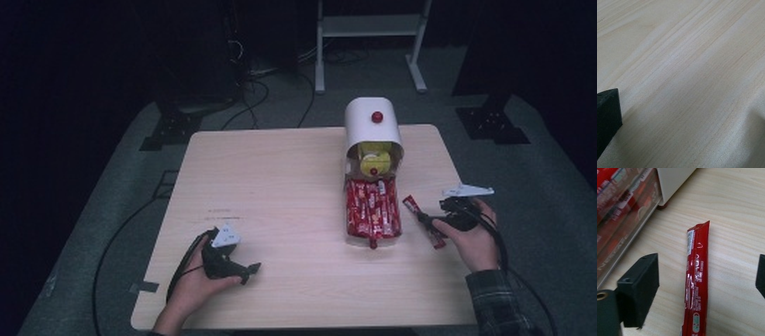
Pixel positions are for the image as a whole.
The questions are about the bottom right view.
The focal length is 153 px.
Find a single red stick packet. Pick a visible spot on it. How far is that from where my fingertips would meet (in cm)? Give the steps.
Where the fingertips would meet: pixel (704, 260), depth ≈ 11.2 cm
Single red stick packet: pixel (696, 280), depth ≈ 13.2 cm
Forward = object depth - fingertip depth = 13.2 - 11.2 = 2.0 cm
Right of the fingertips ≈ -0.5 cm
Down from the fingertips ≈ 1.8 cm
Total distance = sqrt(forward^2 + right^2 + down^2) = sqrt(2.0^2 + (-0.5)^2 + 1.8^2) = 2.7 cm
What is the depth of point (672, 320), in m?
0.127
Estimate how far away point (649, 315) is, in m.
0.129
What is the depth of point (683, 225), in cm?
17.9
